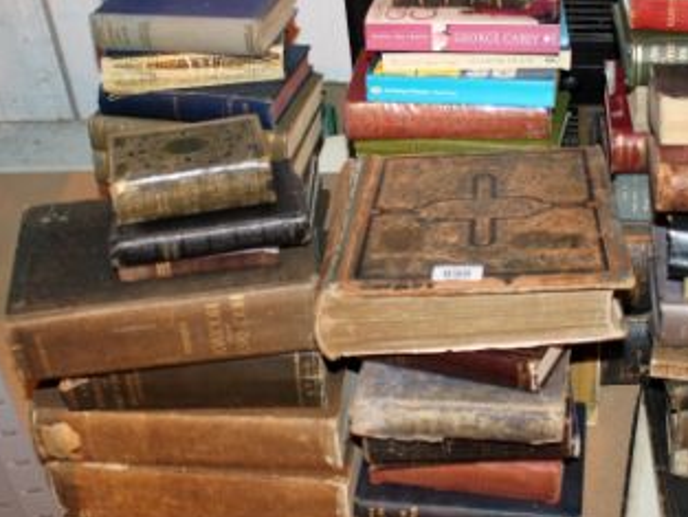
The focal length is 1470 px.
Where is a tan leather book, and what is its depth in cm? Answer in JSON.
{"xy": [201, 434], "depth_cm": 134.1}
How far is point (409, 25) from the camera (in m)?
1.488
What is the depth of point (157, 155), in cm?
131.7
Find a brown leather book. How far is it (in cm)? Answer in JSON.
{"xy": [471, 254], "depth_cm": 129.5}
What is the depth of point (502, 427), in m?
1.301
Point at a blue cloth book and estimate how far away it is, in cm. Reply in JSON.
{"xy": [218, 97], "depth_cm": 152.6}
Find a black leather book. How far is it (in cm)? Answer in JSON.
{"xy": [205, 386], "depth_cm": 132.8}
